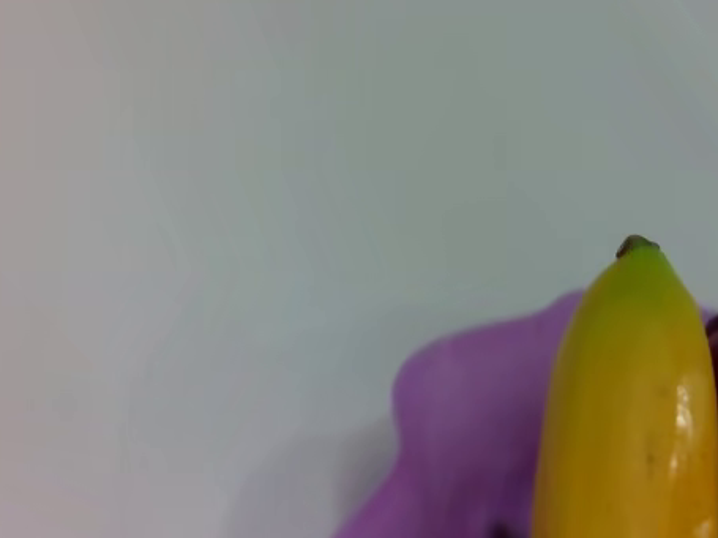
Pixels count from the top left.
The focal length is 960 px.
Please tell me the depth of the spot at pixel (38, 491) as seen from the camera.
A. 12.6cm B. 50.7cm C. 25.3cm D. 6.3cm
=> C
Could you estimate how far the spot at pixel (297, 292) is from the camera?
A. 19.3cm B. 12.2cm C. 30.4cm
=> C
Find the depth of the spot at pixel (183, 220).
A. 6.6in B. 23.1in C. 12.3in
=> C
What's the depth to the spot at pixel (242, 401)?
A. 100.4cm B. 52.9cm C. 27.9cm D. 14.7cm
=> C
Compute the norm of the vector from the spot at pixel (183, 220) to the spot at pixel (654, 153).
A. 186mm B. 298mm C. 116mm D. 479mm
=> A
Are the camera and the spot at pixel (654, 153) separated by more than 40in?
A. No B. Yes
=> A
